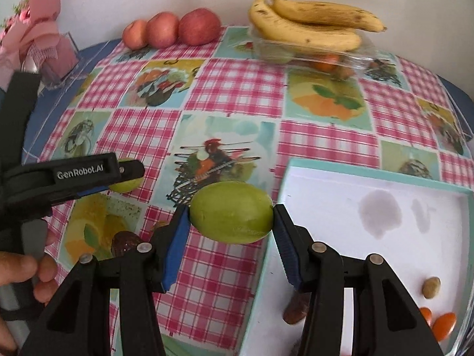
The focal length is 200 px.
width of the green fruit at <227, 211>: 4.6 cm.
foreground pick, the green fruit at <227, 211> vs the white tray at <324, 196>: The green fruit.
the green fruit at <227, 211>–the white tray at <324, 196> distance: 11.6 cm.
